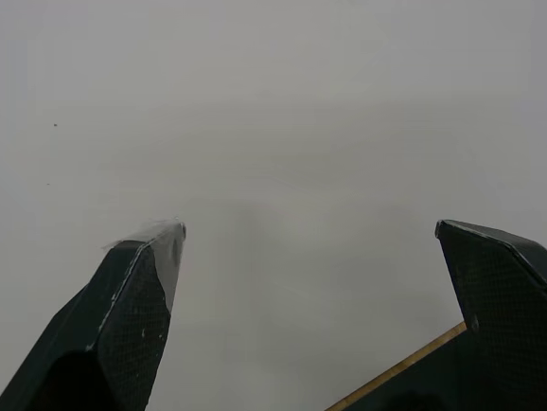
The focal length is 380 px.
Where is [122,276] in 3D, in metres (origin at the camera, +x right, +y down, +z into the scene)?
(-0.026, 0.013, 0.065)

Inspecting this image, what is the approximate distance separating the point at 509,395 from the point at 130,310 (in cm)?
7.2

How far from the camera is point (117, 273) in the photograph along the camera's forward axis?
2.58 inches

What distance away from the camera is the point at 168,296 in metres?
0.087

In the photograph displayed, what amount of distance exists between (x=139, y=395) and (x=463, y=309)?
7.3cm

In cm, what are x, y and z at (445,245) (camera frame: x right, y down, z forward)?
(4.4, 1.0, 9.6)

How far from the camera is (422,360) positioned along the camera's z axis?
0.118m

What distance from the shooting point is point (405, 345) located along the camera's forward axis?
11.6cm

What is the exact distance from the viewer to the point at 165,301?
0.084 metres

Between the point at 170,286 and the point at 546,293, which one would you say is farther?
the point at 170,286

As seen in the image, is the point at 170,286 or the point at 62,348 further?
the point at 170,286

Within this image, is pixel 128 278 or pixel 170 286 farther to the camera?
pixel 170 286

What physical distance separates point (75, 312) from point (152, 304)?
0.060 ft

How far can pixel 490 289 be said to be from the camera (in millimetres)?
76

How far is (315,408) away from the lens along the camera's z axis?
0.119 m

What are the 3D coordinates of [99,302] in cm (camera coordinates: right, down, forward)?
(-2.8, 1.6, 6.0)

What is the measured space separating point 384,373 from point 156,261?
0.272ft

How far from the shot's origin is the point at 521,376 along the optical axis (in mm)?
67

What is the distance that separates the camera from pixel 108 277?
65 mm
